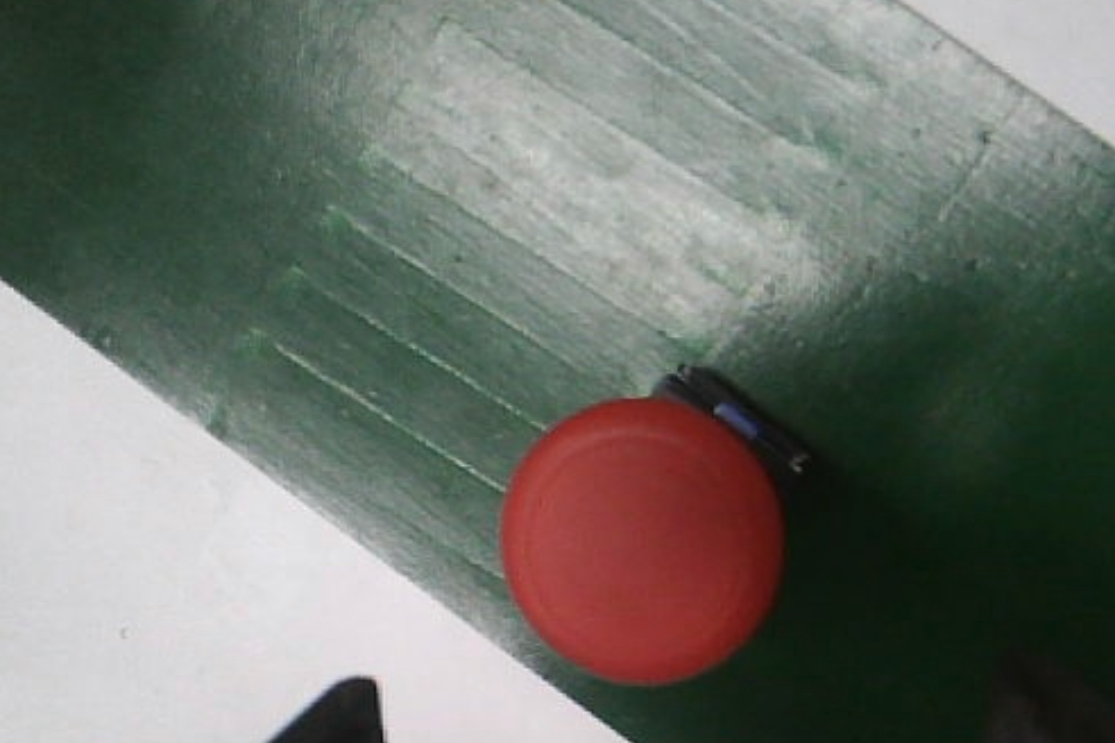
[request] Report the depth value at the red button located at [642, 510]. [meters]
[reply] 0.146 m
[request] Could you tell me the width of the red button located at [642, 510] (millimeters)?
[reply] 38 mm
